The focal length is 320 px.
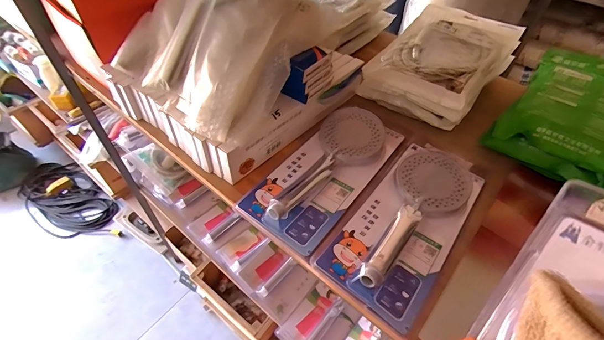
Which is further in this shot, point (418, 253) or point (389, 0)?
point (389, 0)

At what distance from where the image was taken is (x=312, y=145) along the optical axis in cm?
55.4

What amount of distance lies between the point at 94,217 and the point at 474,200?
1.883 metres

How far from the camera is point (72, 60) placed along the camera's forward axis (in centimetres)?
74.6

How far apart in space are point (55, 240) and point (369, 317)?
1.943 meters

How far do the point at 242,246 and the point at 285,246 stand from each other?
0.544 metres

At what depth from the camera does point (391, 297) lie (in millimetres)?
380

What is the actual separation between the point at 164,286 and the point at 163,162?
803 mm

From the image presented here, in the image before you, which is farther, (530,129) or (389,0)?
(389,0)

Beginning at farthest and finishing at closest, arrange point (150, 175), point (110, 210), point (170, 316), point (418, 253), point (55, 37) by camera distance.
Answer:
point (110, 210) > point (170, 316) > point (150, 175) > point (55, 37) > point (418, 253)

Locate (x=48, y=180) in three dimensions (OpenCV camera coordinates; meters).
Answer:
(-1.501, 0.061, 1.920)

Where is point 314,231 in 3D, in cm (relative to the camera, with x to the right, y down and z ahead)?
(1.8, 8.4, 44.2)

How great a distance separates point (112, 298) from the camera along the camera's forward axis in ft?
4.938

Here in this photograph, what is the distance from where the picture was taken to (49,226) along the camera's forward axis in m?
1.763

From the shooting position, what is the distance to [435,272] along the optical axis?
0.409m

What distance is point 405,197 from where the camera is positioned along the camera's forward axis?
0.455 m

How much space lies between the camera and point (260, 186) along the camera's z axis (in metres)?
0.493

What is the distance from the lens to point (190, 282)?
1.476 meters

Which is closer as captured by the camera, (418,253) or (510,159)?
(418,253)

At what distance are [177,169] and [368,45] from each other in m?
0.681

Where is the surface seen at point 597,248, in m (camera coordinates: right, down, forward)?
(0.195, 0.052, 0.214)

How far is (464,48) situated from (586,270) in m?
0.503

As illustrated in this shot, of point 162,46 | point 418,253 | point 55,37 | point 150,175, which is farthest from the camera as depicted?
point 150,175
